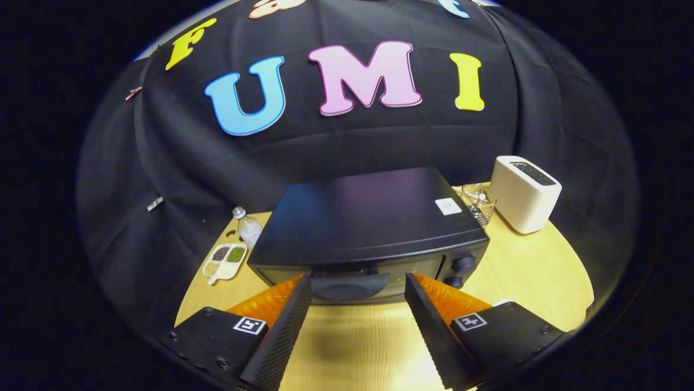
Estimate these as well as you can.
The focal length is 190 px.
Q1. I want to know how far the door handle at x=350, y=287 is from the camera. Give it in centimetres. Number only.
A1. 18.1

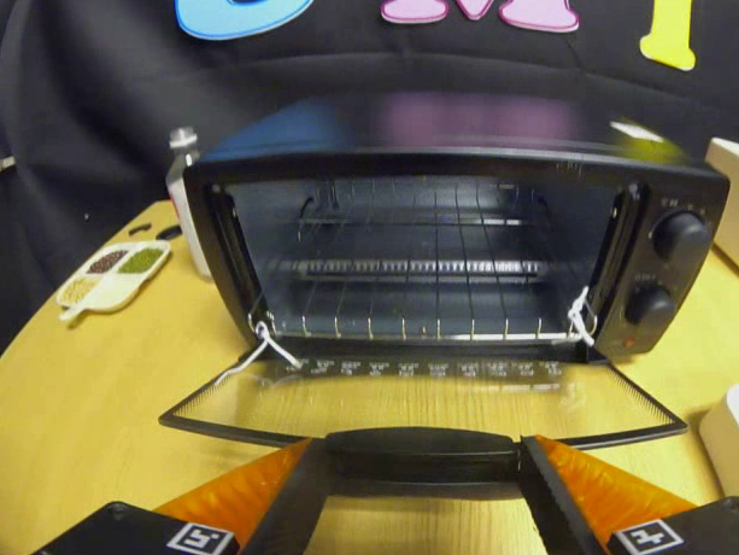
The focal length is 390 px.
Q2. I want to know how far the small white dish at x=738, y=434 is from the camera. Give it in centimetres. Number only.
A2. 14.3

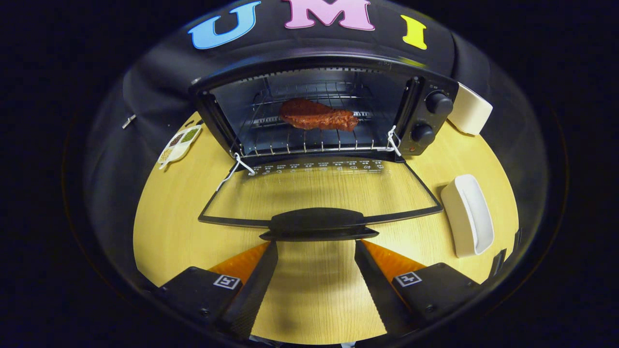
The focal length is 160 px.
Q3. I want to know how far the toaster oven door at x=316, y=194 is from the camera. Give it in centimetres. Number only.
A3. 22.5

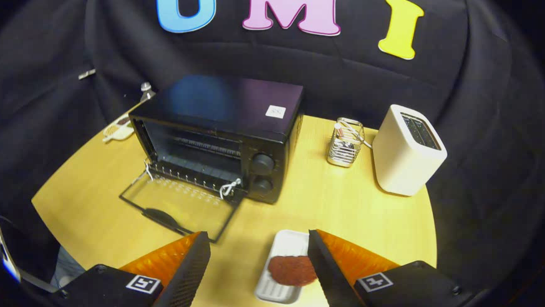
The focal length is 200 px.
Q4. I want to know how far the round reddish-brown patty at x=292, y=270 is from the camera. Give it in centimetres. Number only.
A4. 25.2

